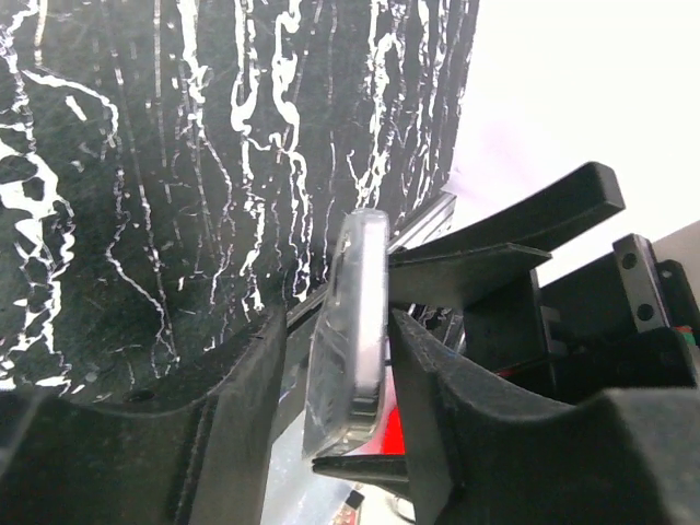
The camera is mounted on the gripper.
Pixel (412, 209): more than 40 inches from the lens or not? no
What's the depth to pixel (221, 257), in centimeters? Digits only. 28.5
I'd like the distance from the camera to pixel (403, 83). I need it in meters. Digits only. 0.429
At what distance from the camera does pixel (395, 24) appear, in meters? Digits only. 0.378
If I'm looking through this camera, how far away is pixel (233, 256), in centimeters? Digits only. 29.5
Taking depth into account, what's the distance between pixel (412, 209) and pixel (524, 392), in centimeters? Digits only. 51.0
